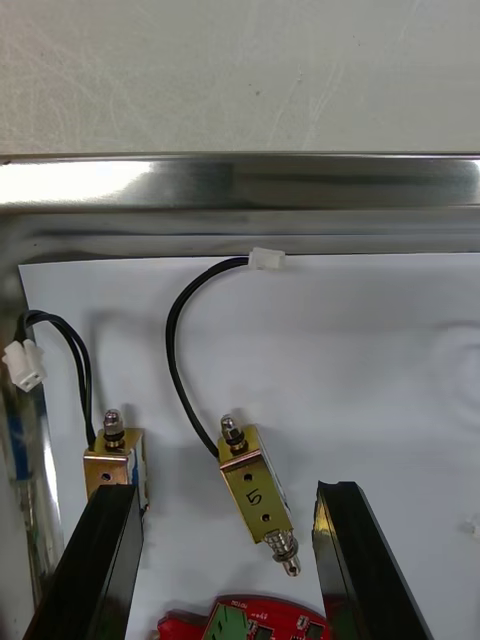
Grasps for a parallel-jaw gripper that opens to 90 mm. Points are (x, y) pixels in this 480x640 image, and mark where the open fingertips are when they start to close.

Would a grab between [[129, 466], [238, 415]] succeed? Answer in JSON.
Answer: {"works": false, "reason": "slips"}

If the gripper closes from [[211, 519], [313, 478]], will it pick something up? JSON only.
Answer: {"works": true}

